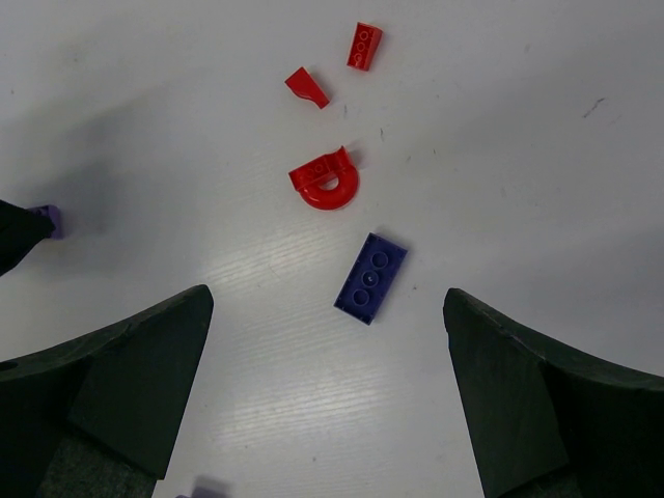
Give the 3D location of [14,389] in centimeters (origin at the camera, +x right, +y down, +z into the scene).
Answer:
(-5.1, 2.2, 6.3)

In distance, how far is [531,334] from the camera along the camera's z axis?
0.323 feet

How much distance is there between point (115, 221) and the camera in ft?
1.24

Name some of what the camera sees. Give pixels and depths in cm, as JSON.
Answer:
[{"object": "dark violet flat plastic plate", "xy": [370, 276], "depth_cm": 31.5}]

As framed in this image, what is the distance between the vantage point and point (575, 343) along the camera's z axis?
0.947 feet

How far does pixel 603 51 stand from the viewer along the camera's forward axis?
28.7 centimetres

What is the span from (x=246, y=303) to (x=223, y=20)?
24.8 cm

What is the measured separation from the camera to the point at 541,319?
29.4cm

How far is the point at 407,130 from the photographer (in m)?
0.32

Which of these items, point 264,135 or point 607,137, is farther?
point 264,135

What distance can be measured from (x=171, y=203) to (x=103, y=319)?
0.13 metres

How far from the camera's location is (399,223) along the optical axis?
12.52 inches

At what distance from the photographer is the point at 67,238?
1.279 feet

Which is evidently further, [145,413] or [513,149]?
[513,149]

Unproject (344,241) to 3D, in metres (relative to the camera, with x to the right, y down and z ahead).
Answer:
(0.004, -0.005, 0.328)

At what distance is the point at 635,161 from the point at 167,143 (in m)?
0.37

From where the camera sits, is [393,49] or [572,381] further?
[393,49]

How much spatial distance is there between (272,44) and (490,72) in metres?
0.18
